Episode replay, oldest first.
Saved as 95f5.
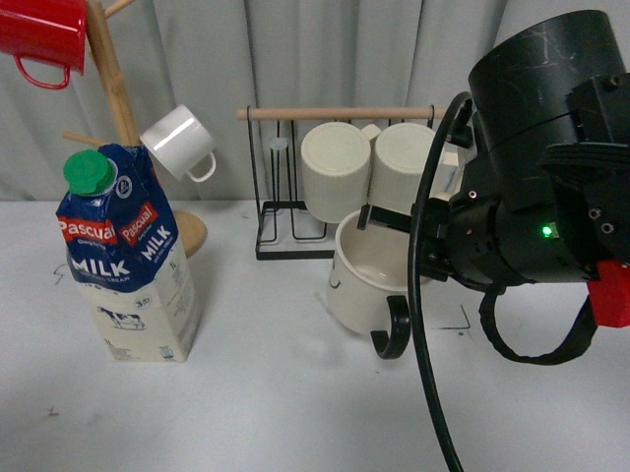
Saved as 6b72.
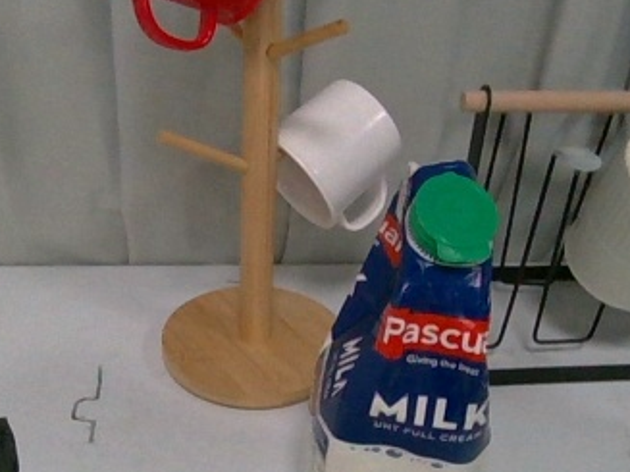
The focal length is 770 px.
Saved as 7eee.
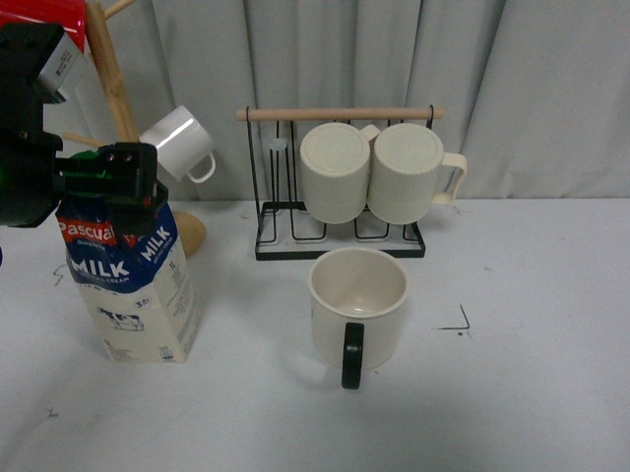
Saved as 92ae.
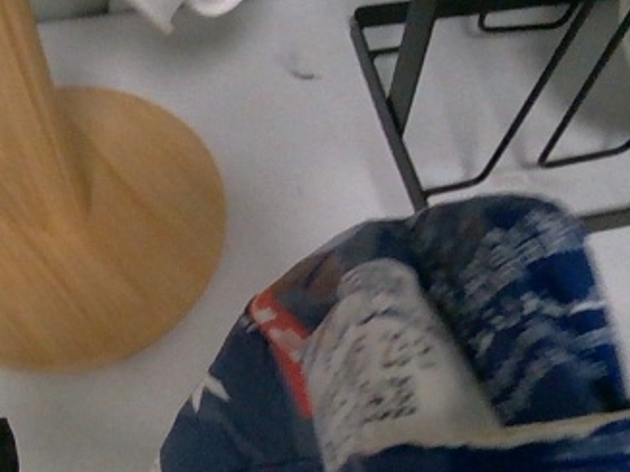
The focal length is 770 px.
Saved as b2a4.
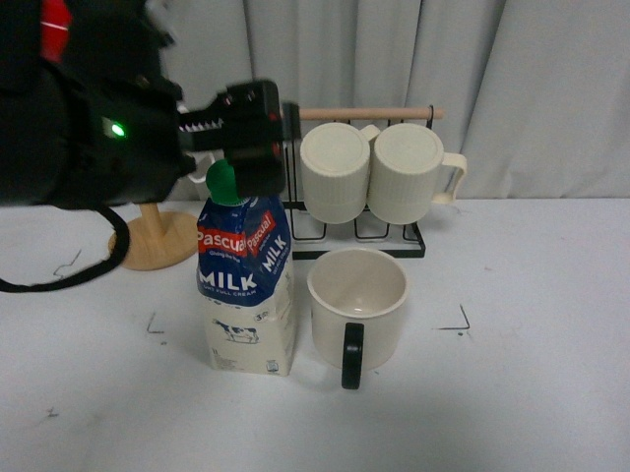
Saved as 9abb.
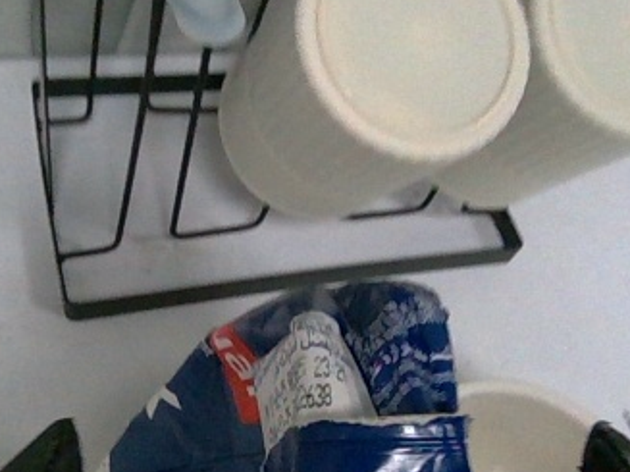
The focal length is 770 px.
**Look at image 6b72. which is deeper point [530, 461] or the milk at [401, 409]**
Point [530, 461].

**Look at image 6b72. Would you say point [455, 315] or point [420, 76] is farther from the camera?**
Point [420, 76] is farther.

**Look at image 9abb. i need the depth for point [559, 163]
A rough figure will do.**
The camera is 275 mm from point [559, 163].

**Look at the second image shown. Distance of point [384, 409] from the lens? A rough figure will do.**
283 mm or so.

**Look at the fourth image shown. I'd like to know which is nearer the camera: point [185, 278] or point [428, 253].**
point [428, 253]

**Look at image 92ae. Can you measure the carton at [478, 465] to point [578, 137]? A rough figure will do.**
~306 mm

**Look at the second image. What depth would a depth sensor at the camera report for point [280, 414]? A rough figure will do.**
468 mm, roughly.

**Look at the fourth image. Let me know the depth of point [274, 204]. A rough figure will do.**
Maybe 310 mm.

